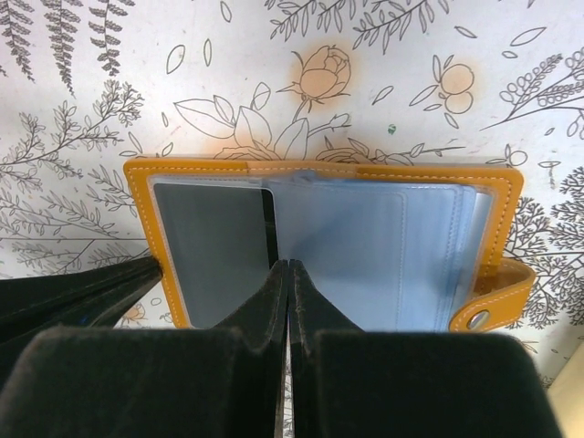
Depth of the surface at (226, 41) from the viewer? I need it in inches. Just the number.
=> 5.0
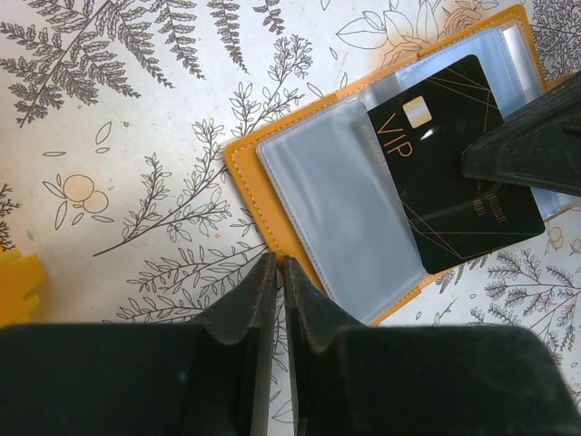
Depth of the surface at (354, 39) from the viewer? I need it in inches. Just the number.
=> 6.2
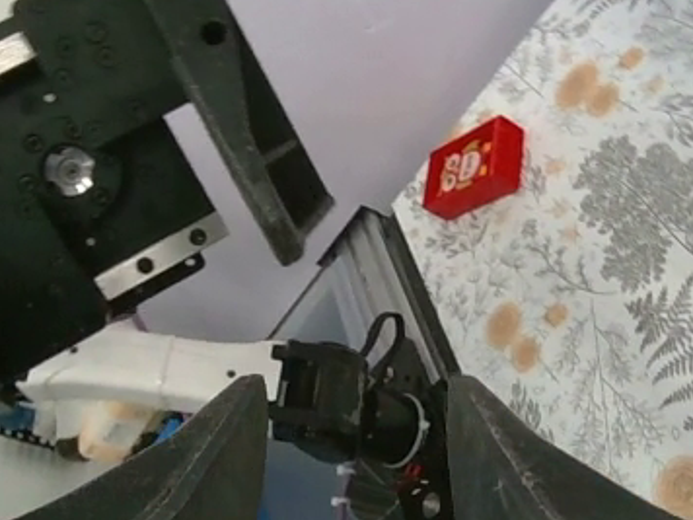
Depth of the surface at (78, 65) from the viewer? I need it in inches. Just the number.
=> 9.5
